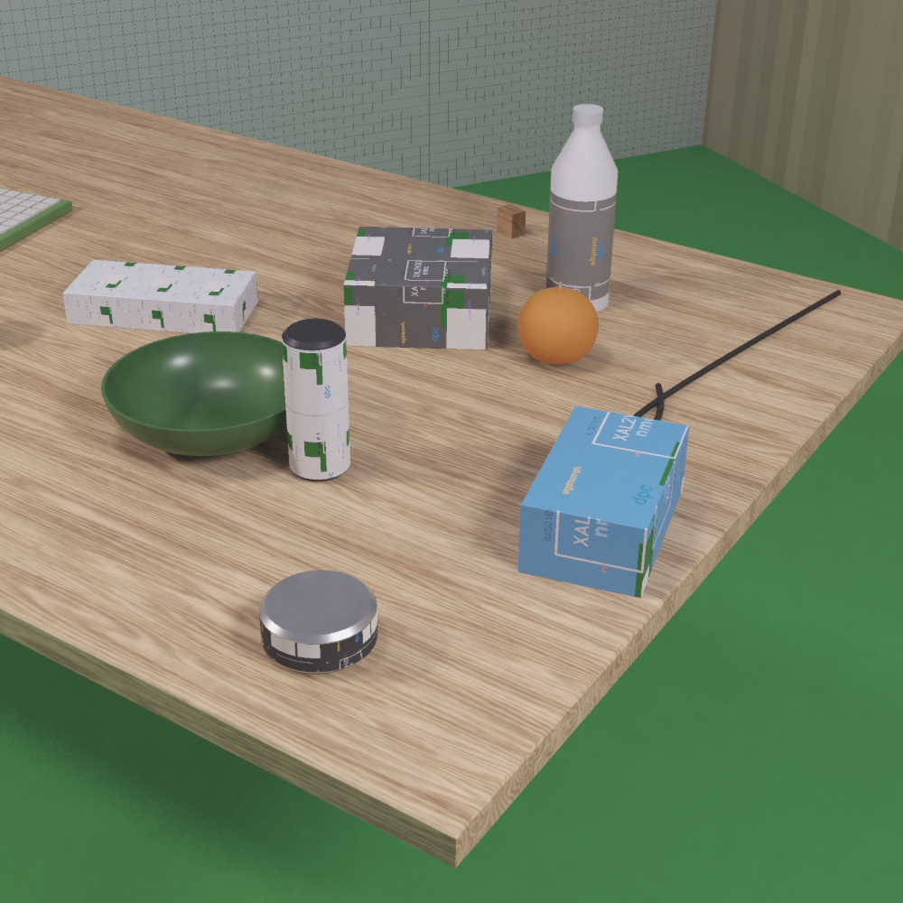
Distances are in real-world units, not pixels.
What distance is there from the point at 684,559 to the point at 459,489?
20.4 centimetres

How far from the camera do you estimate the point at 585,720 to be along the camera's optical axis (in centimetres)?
225.6

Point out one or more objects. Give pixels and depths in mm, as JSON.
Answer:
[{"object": "bottle", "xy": [582, 210], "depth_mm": 1450}]

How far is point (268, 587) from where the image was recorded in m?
1.10

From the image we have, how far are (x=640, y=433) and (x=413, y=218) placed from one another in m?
0.66

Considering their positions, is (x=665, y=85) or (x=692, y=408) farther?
(x=665, y=85)

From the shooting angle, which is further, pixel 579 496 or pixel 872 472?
pixel 872 472

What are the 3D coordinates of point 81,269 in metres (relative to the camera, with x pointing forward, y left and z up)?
(1.598, 0.415, 0.204)

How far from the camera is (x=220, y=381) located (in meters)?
1.35

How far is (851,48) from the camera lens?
384.6 centimetres

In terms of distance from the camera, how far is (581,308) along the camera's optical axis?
137.5 cm

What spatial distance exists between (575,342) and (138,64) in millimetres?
2596

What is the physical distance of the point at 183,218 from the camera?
172.9 centimetres

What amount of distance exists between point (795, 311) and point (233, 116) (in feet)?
8.52

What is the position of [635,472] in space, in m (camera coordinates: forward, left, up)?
(1.122, -0.145, -0.017)

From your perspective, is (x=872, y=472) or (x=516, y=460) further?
(x=872, y=472)

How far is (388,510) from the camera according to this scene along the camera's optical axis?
1.19 m

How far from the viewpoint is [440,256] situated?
146.6 centimetres
